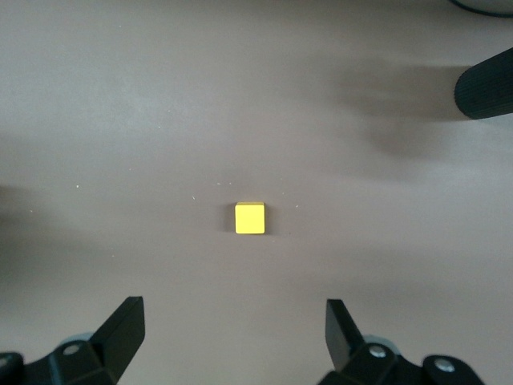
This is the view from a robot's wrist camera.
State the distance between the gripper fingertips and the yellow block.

37.2 cm.

